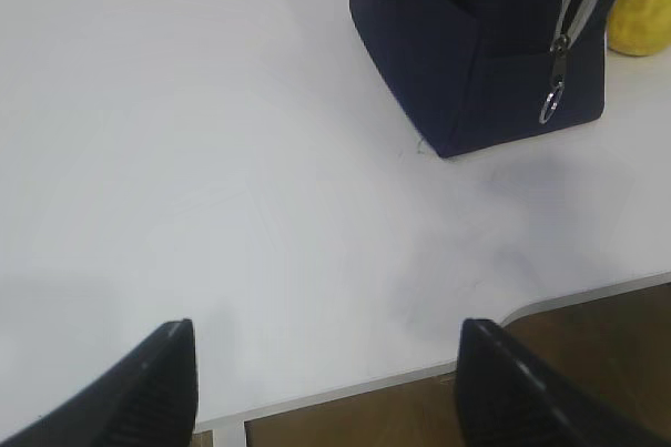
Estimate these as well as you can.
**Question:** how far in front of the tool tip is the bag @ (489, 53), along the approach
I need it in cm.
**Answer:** Around 25.8cm forward.

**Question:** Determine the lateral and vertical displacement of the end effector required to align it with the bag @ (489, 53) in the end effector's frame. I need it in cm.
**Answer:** Move the gripper 10.5cm right and 4.4cm up.

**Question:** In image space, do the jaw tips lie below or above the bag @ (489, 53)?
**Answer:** The jaw tips appear below the bag @ (489, 53) in the camera image.

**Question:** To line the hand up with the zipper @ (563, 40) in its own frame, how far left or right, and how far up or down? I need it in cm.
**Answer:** It's 15.1cm right and 5.2cm up.

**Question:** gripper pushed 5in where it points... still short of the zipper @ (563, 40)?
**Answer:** Yep

